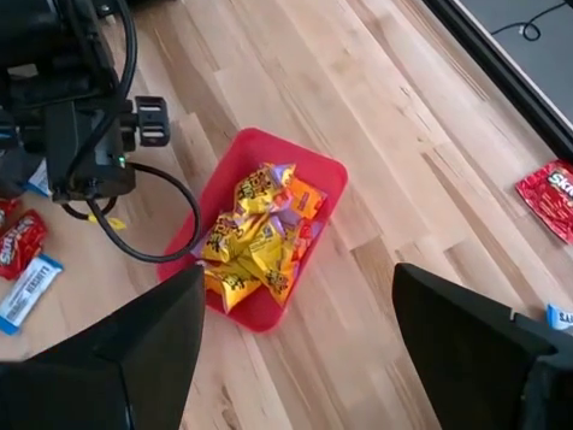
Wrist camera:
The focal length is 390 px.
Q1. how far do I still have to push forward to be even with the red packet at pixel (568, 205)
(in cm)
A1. 30.3cm more.

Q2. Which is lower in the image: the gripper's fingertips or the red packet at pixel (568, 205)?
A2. In the image, the gripper's fingertips appear lower than the red packet at pixel (568, 205).

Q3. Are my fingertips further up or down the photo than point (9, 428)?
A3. The fingertips are further up in the photo.

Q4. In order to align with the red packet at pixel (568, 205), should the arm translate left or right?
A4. Right!

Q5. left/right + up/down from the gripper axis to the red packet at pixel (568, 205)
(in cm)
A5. It's 31.9cm to the right and 8.5cm down.

